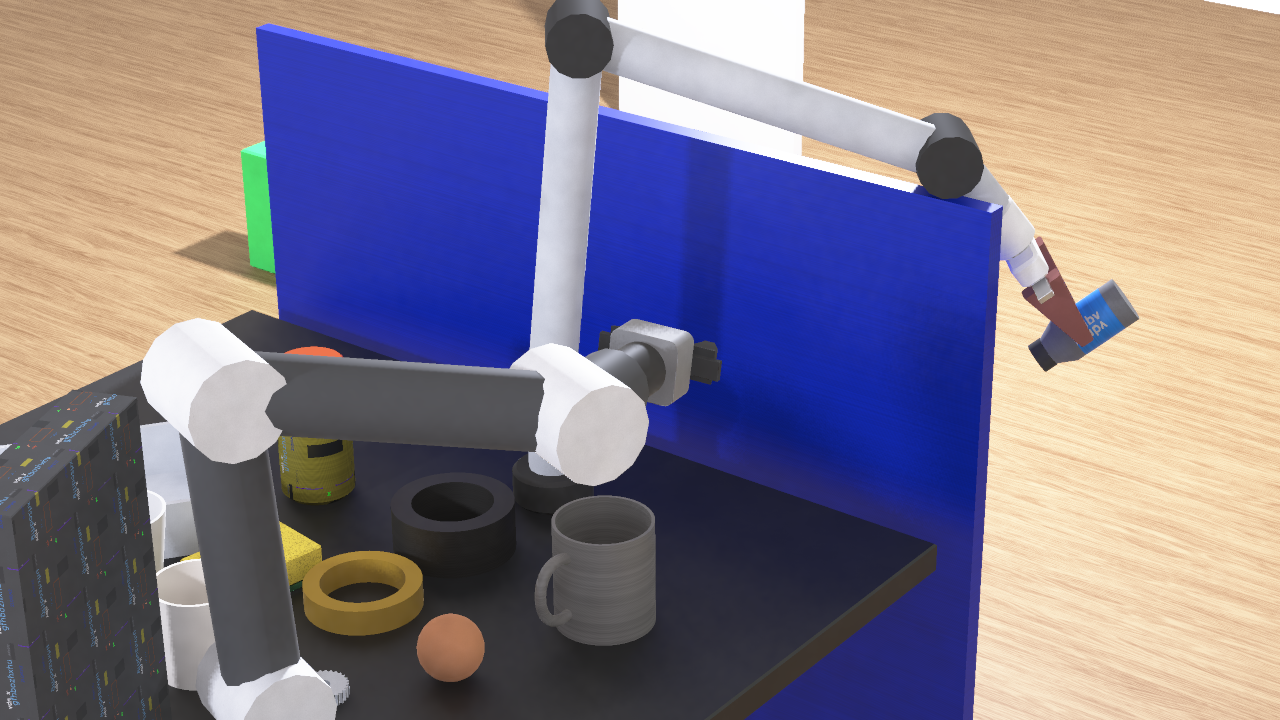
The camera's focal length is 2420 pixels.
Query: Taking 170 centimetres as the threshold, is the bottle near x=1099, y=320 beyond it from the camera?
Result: yes
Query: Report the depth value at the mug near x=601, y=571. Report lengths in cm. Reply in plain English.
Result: Looks like 205 centimetres.
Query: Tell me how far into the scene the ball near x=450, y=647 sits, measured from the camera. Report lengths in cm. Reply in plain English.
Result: 200 centimetres from the camera.
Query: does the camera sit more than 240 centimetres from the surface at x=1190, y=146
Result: yes
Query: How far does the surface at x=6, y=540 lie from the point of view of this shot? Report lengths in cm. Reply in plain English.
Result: Close to 169 centimetres.
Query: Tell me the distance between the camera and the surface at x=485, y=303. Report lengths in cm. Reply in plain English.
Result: Close to 257 centimetres.
